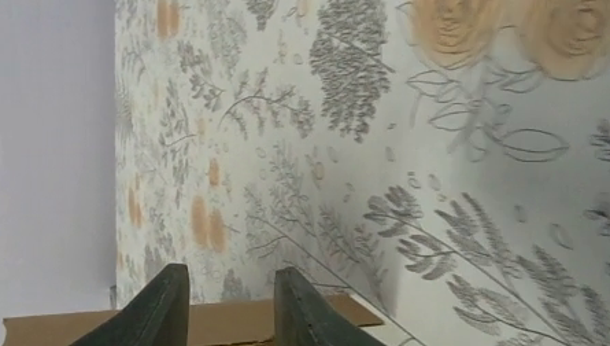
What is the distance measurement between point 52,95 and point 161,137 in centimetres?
30.6

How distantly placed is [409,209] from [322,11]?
0.095 meters

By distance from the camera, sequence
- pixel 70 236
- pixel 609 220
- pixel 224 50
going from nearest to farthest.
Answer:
pixel 609 220 → pixel 224 50 → pixel 70 236

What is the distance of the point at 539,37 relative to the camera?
15.3cm

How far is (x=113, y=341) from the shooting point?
8.7cm

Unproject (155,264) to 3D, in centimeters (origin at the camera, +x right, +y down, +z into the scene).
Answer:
(-15.0, 9.1, 57.8)

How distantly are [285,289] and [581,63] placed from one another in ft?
0.281

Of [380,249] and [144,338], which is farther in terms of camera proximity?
[380,249]

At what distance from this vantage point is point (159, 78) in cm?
51.2

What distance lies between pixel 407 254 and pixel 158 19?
37.7 cm

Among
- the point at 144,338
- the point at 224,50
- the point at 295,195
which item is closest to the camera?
the point at 144,338

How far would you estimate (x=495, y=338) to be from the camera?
171mm

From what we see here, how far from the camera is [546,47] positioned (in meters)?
0.152

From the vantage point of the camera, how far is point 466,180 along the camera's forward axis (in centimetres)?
17.9

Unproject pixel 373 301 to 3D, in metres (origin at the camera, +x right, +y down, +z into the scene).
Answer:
(0.025, 0.048, 0.226)

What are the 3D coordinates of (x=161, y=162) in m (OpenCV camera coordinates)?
(-0.130, -0.009, 0.525)

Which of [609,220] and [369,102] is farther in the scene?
[369,102]

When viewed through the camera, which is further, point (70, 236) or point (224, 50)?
point (70, 236)

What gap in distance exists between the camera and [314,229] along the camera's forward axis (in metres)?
0.266

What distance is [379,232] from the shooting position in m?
0.220

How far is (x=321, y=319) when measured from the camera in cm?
10.1

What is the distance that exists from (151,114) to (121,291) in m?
0.348

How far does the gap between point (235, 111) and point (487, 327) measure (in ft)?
0.693
